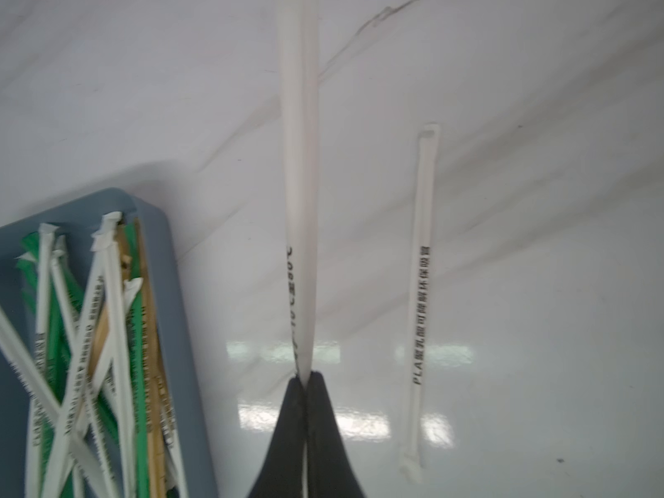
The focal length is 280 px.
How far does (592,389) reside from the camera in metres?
0.20

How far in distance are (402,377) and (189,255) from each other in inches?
7.44

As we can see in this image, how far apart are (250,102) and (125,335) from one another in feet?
0.67

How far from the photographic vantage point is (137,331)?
0.677ft

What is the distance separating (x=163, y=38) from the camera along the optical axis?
0.24 meters

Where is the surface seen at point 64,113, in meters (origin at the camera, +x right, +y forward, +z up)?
(-0.263, 0.244, 0.124)

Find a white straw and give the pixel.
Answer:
[297,194]

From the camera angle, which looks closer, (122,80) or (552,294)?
(552,294)

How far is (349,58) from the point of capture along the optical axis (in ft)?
0.73

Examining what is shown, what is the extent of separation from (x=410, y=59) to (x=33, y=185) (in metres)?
0.36

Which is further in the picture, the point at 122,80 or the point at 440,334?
the point at 122,80

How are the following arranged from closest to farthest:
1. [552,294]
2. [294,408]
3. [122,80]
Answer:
[294,408]
[552,294]
[122,80]

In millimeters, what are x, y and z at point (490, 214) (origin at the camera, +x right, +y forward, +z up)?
(109, 207, 22)

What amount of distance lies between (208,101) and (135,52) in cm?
9.5

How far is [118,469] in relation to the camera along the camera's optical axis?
213mm

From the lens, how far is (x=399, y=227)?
0.21 meters

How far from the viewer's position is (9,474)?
211mm

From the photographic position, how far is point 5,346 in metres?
0.21
